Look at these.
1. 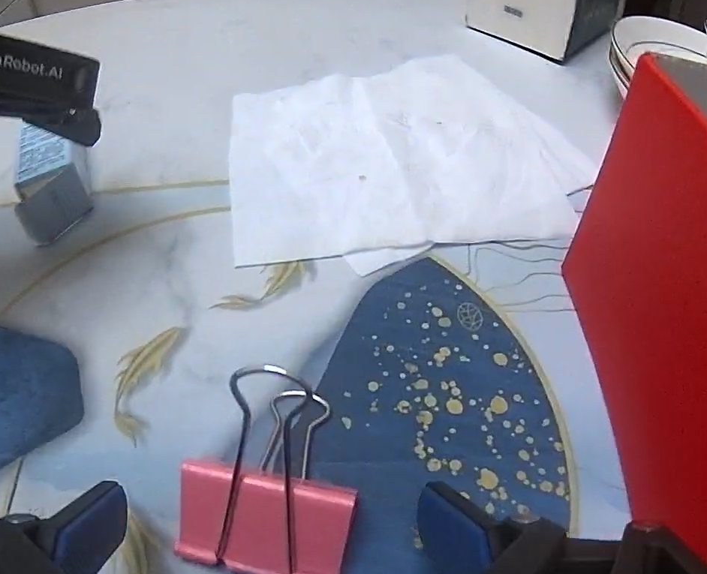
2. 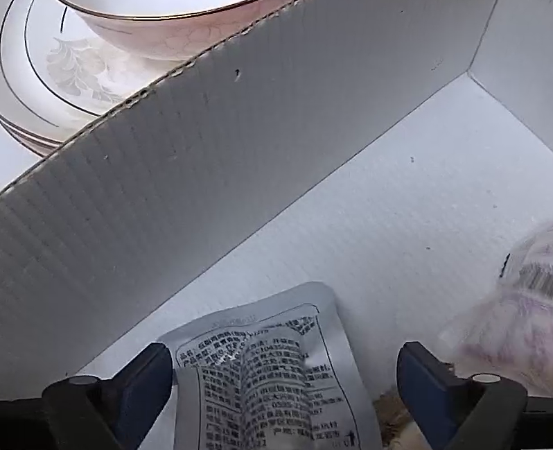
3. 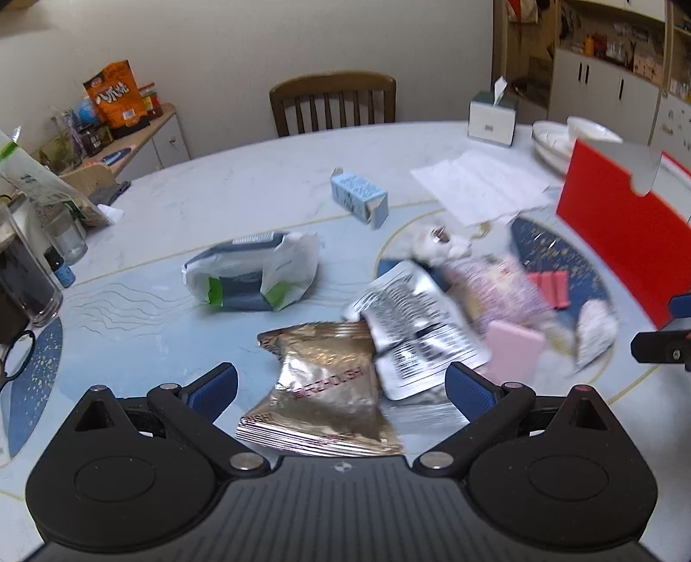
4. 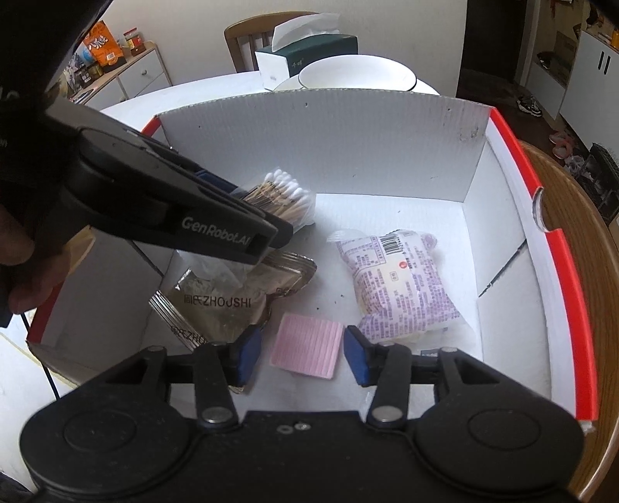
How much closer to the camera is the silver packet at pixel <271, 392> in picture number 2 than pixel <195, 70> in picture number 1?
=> 20.2 cm
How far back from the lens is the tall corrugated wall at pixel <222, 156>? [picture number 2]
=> 15.6 cm
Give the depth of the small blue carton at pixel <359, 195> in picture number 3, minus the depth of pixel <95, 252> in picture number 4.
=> 18.0 cm
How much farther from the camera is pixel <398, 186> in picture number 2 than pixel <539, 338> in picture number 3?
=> 4.3 cm
